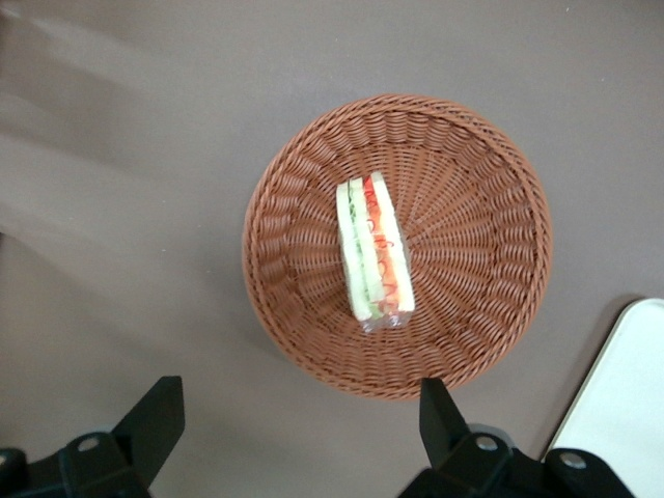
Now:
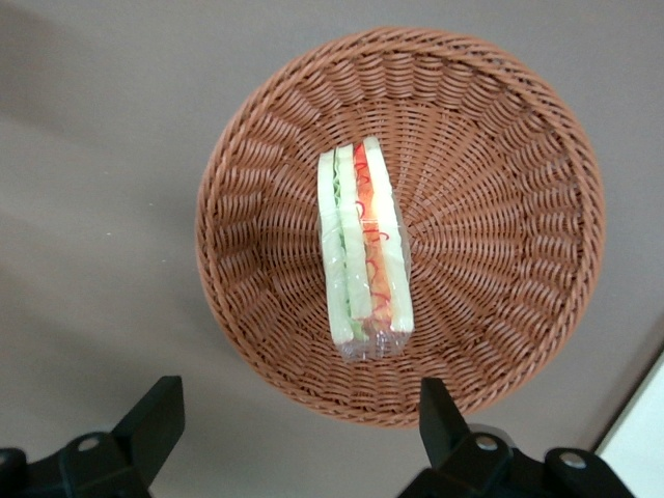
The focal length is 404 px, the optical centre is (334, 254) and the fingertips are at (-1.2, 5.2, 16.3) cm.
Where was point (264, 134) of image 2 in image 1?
[295, 170]
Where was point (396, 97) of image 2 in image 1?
[394, 141]
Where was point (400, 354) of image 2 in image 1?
[402, 343]
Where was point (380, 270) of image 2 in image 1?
[388, 267]
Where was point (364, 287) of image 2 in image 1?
[378, 279]
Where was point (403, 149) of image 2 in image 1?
[400, 181]
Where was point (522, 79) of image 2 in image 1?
[486, 130]
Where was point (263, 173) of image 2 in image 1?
[292, 200]
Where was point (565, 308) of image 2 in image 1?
[527, 299]
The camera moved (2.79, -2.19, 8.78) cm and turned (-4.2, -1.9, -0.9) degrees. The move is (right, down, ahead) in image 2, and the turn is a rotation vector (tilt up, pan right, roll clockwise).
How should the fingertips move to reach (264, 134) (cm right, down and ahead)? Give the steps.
In image 1: (295, 170)
Lens distortion: small
Without the rotation = (295, 170) rotated by (4.2, 1.9, 0.9) degrees = (309, 138)
Shift in x = 309 - 264 = 45 px
Pixels from centre = 309 - 334 = -25 px
Depth = (focal length × move right - pixels from centre × move ahead) / shift = (404 × 2.79 - (-25) × 8.78) / 45 = (1127.16 - (-219.5)) / 45 = 1346.66 / 45 = 29.9 cm
Right of the camera = (x - centre x) × depth / focal length = (264 - 334) × 29.9 / 404 = -5.2 cm
Down from the camera = (y - centre y) × depth / focal length = (134 - 254) × 29.9 / 404 = -8.9 cm
From the fingertips = (right, down, depth) - fingertips = (-5.2, -8.9, 29.9) - (-1.2, 5.2, 16.3) = (-4.0, -14.1, 13.6) cm
Between the fingers? no
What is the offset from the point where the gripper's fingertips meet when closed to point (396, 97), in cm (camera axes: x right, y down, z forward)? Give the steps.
In image 1: (394, 141)
Lens distortion: small
Without the rotation = (394, 141) rotated by (4.2, 1.9, 0.9) degrees = (411, 109)
Shift in x = 411 - 396 = 15 px
Pixels from centre = 411 - 334 = 77 px
Depth = (focal length × move right - pixels from centre × move ahead) / shift = (404 × 2.79 - 77 × 8.78) / 15 = (1127.16 - 676.06) / 15 = 451.1 / 15 = 30.1 cm
Right of the camera = (x - centre x) × depth / focal length = (396 - 334) × 30.1 / 404 = 4.6 cm
Down from the camera = (y - centre y) × depth / focal length = (97 - 254) × 30.1 / 404 = -11.7 cm
From the fingertips = (right, down, depth) - fingertips = (4.6, -11.7, 30.1) - (-1.2, 5.2, 16.3) = (5.8, -16.9, 13.8) cm
Between the fingers? no
